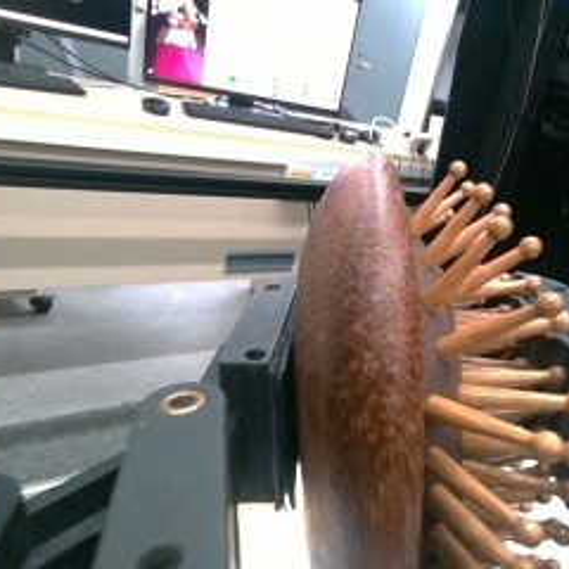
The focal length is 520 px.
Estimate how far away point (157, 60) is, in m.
1.406
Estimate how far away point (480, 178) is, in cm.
133.7
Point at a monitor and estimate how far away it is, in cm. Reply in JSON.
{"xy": [254, 50], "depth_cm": 151.1}
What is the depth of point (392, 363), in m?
0.069
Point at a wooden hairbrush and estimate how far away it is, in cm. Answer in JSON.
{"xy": [416, 404], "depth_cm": 6.9}
